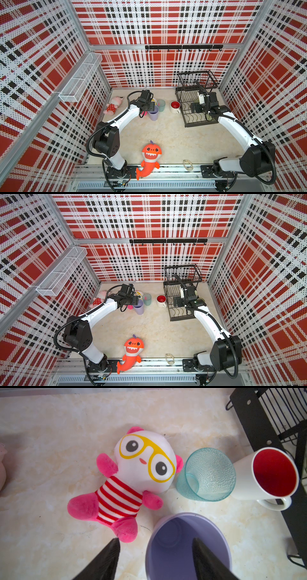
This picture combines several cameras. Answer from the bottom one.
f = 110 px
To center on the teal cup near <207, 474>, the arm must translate right.
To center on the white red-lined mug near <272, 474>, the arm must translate right.
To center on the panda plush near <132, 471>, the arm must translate left.
